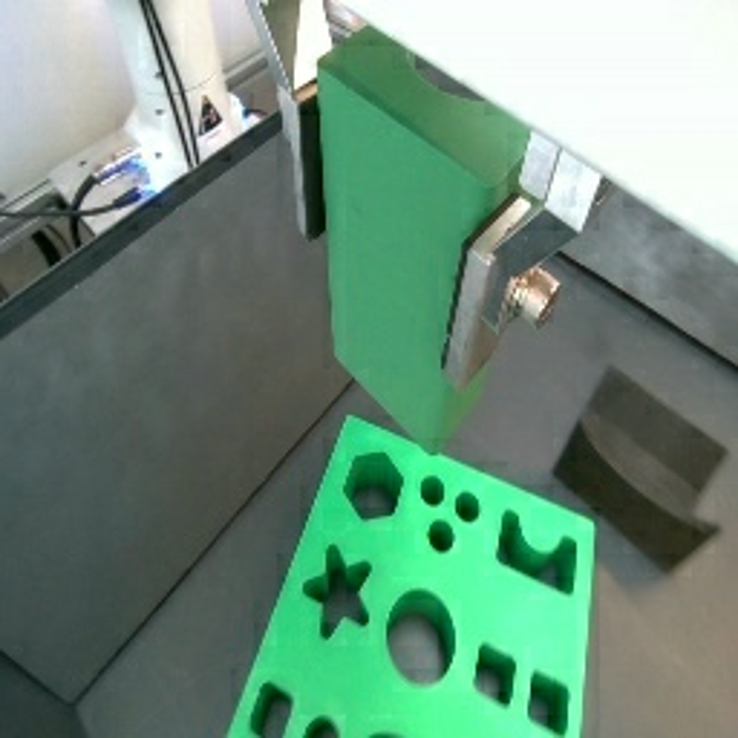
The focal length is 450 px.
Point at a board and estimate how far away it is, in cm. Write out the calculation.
Position in the image: (433, 592)
Edges: (288, 576), (582, 686)
Size in pixels = sqrt((582 - 288)^2 + (686 - 576)^2) = 314 px
Real size: about 22.9 cm
Distance = focal length * real size / size in pixels = 450 * 22.9 / 314 = 32.8 cm
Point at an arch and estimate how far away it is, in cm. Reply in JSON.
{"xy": [393, 246], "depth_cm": 14.9}
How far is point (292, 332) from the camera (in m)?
0.468
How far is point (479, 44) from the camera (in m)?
0.073
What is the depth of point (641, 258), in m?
0.547
